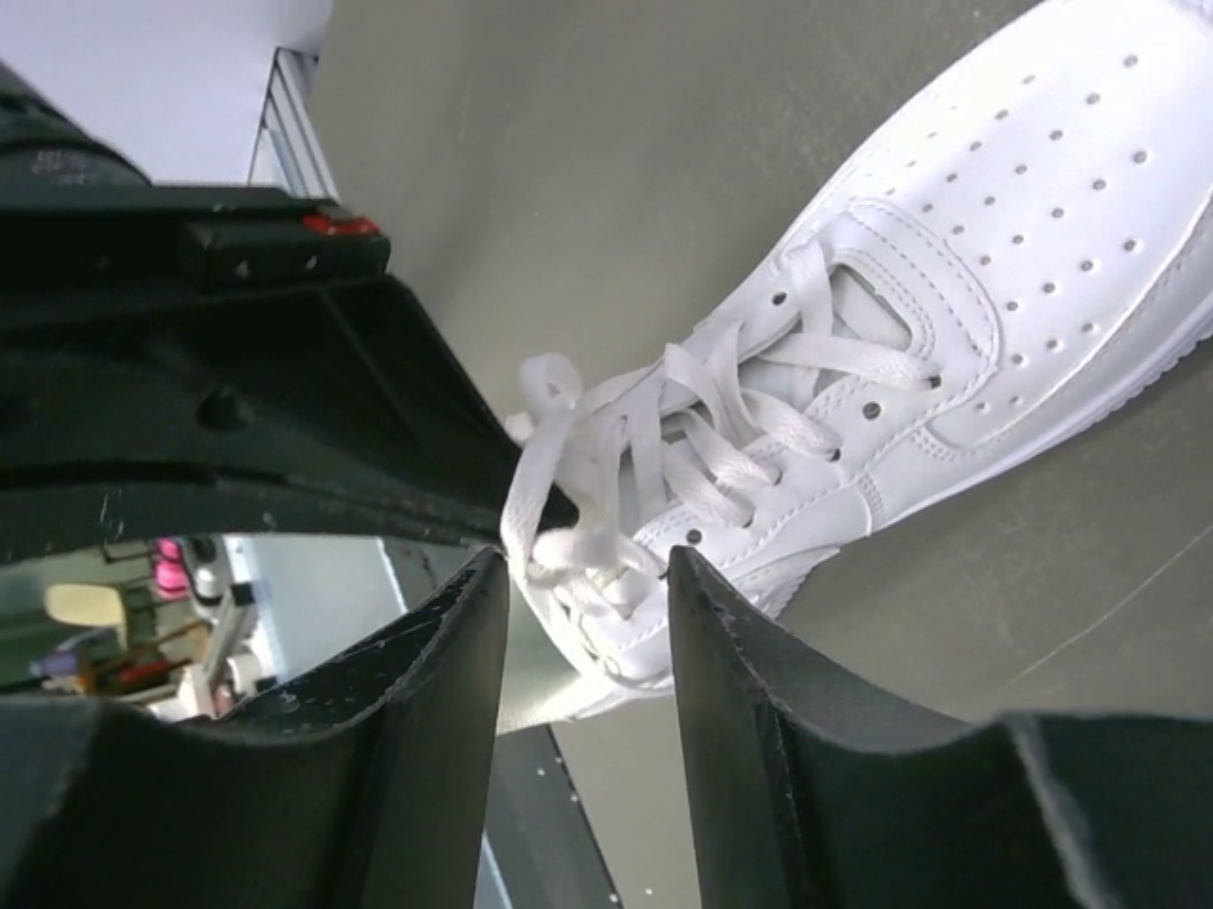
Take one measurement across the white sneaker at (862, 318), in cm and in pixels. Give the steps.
Physical span ≈ 8.3 cm
Opposite edges: (796, 223), (977, 482)
Span in pixels = √((977 - 796)² + (482 - 223)²) = 316 px
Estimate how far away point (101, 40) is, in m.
0.568
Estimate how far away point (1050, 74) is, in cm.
14.8
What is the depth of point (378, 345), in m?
0.179
